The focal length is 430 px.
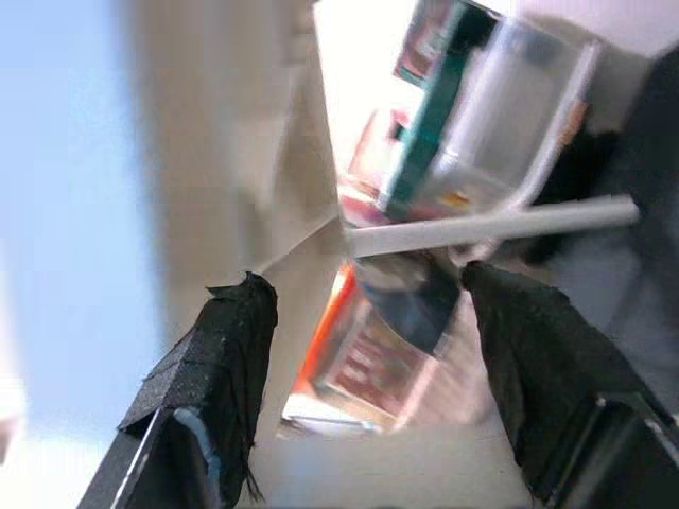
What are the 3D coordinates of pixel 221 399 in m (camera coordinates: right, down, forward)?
(-0.019, 0.023, 0.067)

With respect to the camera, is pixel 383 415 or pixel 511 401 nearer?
pixel 511 401

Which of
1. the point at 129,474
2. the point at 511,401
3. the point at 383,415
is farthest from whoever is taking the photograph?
the point at 383,415

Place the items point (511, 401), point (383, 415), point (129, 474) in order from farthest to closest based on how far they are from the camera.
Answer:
point (383, 415), point (511, 401), point (129, 474)

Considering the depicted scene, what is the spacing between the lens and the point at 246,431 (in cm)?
8.0

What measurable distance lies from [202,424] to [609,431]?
58mm

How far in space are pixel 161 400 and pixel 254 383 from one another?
2.3 centimetres

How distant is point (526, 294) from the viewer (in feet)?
0.263

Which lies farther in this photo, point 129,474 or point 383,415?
point 383,415

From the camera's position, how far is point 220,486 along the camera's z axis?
0.068 meters

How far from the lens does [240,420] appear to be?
7.6cm

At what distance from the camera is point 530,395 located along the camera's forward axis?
0.245 ft

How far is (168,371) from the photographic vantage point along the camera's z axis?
6.7 cm

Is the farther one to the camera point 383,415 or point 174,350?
point 383,415

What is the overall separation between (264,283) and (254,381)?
2.2cm

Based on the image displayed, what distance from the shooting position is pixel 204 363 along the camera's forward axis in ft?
0.221

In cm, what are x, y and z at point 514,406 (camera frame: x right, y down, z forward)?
(3.2, 2.8, 8.0)

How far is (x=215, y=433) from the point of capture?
0.066 meters

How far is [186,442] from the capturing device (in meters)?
0.063

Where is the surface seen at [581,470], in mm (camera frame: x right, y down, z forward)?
(36, 32, 64)
